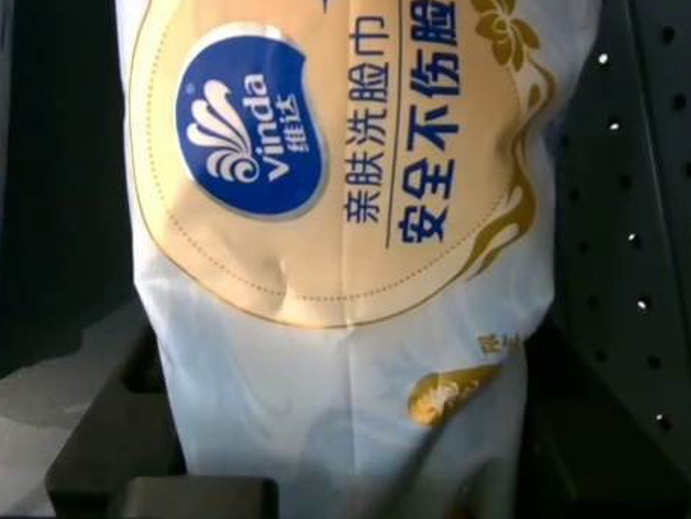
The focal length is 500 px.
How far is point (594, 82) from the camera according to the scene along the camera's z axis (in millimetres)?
229

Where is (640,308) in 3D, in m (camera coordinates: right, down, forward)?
(0.125, 0.021, 0.223)

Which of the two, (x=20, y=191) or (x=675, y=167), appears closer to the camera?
(x=20, y=191)

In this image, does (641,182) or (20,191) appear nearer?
(20,191)

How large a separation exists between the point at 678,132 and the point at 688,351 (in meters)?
0.086

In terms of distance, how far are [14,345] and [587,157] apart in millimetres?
243

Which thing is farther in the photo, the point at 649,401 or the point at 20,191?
the point at 649,401

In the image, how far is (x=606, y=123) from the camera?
22.7cm

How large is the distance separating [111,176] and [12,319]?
0.183ft

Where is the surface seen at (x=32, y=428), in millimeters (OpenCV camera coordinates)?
(-101, 55, 150)

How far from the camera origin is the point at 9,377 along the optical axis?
14.7 centimetres

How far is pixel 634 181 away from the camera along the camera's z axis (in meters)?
0.219

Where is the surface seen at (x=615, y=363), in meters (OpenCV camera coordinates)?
(0.121, 0.047, 0.234)

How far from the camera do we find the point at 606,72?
0.734 ft

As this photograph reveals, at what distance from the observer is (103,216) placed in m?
0.160

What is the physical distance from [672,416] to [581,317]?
5.3cm

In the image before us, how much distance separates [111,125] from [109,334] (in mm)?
71

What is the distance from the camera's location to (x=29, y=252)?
0.494ft

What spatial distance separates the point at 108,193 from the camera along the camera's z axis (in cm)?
16.0

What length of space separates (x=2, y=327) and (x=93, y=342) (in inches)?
1.09

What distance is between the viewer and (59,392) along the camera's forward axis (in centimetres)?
15.4
